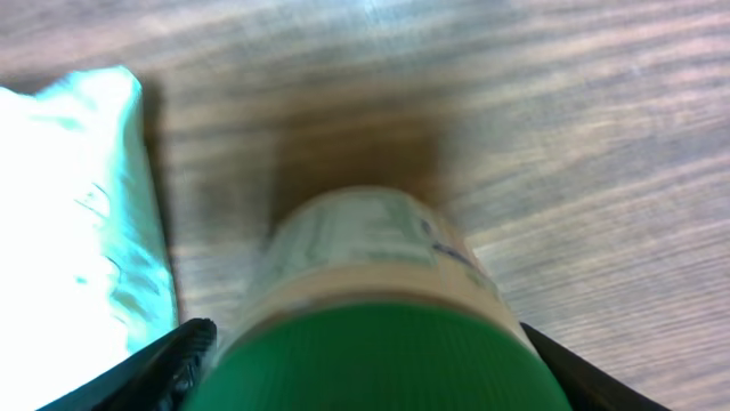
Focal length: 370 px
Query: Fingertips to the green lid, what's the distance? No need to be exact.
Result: 5 cm
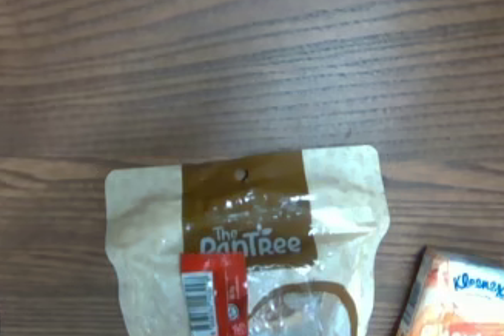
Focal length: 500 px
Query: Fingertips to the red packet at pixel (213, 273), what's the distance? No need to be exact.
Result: 16 cm
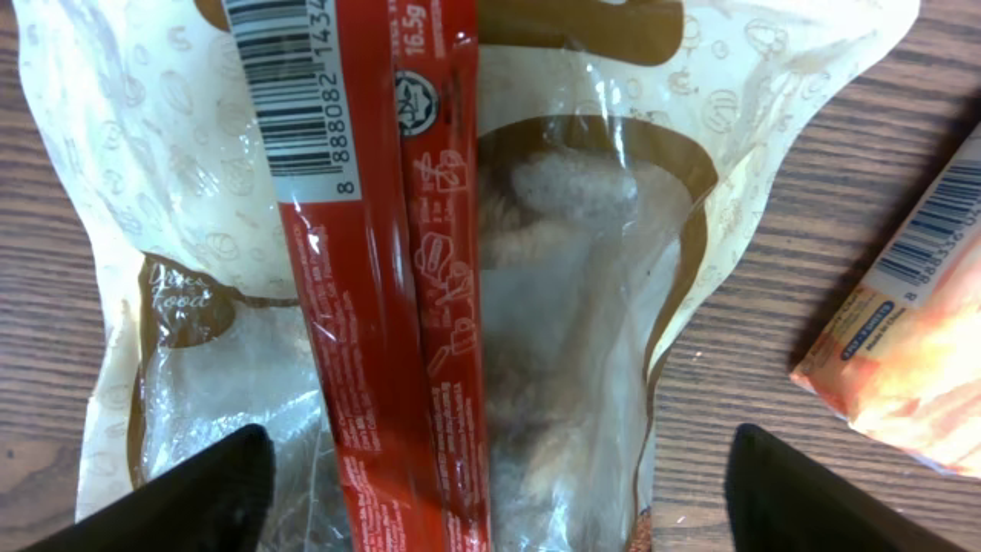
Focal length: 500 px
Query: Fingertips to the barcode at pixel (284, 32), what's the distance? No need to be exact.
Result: 8 cm
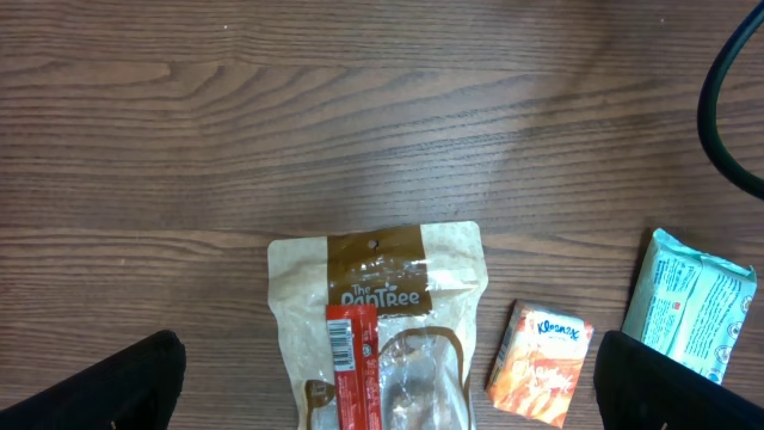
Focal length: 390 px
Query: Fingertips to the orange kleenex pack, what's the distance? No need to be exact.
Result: 21 cm
